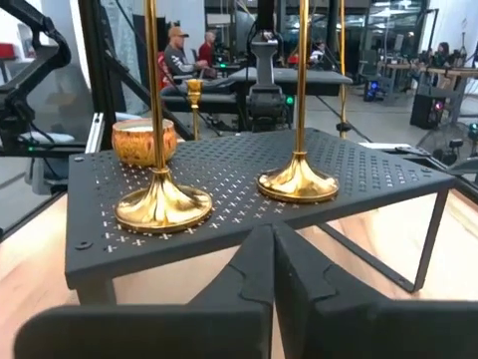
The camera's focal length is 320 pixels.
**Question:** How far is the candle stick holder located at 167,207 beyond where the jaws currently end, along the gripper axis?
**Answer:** Something like 9.3 centimetres.

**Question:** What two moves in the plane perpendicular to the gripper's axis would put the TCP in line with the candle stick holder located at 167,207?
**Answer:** It's 5.8 centimetres left and 3.3 centimetres down in the gripper's frame.

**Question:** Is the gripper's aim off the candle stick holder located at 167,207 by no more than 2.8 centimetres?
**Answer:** no

